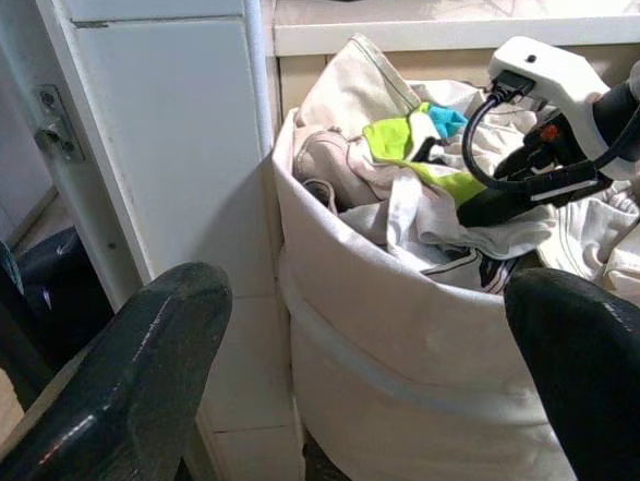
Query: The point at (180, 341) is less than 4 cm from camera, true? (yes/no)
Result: no
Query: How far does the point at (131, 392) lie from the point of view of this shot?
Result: 6.1 cm
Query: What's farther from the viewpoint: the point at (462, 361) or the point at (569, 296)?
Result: the point at (462, 361)
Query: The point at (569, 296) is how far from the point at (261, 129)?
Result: 31.6 cm
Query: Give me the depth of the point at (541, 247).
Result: 31.6 cm
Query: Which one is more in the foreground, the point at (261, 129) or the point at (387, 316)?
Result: the point at (387, 316)
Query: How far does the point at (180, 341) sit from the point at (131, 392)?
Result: 1.5 cm
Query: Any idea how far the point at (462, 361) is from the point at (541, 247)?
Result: 10.4 cm
